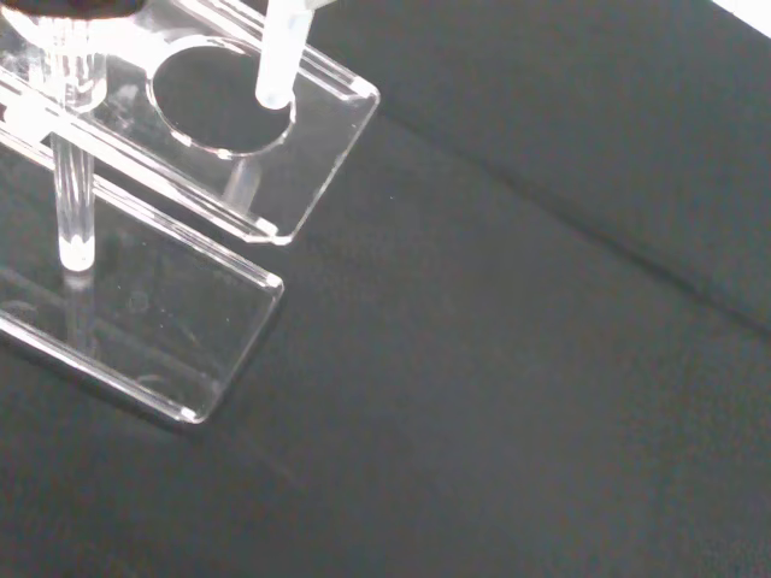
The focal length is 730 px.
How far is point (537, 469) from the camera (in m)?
0.43
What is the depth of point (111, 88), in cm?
22.8
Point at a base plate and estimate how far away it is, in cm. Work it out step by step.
Position in the image: (166, 316)
Endpoints: (56, 359), (144, 204)
Span in pixels = sqrt((144 - 56)^2 + (359 - 204)^2) = 178 px
Actual span ≈ 9.9 cm
Depth = focal length * actual span / span in pixels = 730 * 9.9 / 178 = 40.6 cm
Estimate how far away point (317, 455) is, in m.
0.39
